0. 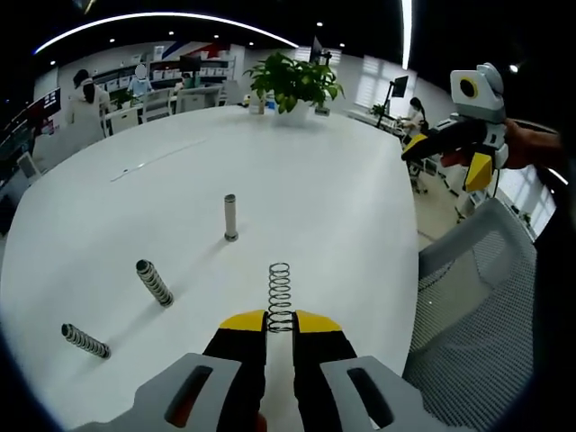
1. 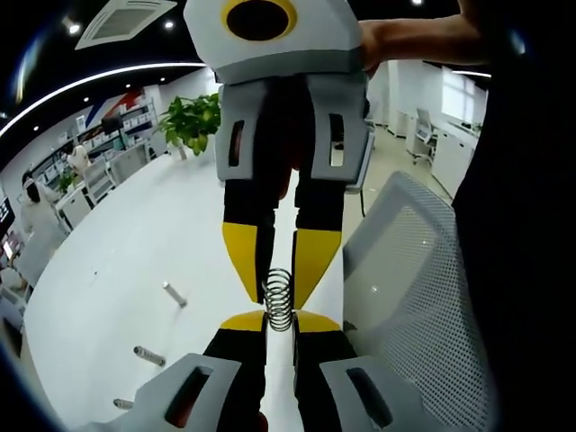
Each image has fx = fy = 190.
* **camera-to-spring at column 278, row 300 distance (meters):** 0.100
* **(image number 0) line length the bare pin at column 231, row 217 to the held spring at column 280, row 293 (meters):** 0.094
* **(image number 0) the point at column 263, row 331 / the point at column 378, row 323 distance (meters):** 0.144
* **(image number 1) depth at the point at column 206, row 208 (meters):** 0.473
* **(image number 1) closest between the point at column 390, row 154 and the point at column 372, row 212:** point at column 372, row 212
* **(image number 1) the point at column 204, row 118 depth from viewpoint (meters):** 0.605
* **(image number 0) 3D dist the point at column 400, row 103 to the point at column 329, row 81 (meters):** 4.909
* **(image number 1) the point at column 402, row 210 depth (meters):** 0.218
